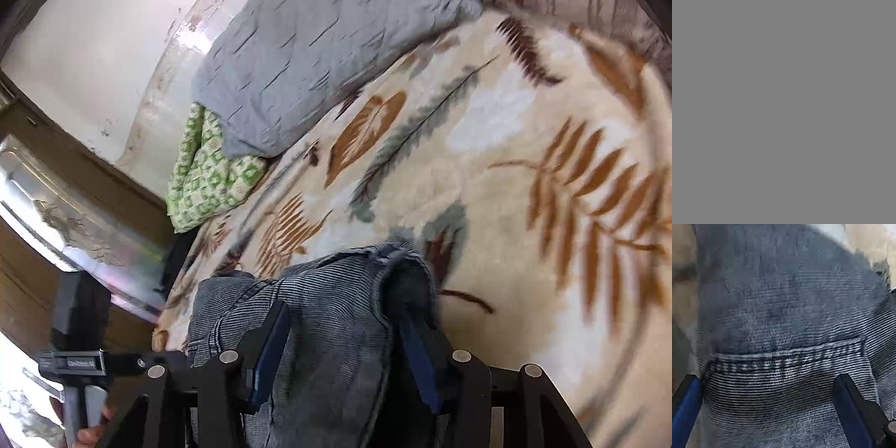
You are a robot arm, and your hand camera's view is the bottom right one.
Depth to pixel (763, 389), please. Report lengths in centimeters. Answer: It's 11.5 centimeters away.
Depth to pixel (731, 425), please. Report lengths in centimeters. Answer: It's 11.5 centimeters away.
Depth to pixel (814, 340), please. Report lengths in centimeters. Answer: It's 12.4 centimeters away.
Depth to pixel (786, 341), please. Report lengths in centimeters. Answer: It's 11.9 centimeters away.
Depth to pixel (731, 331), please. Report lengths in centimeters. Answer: It's 11.4 centimeters away.
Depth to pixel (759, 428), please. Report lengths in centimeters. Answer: It's 11.6 centimeters away.
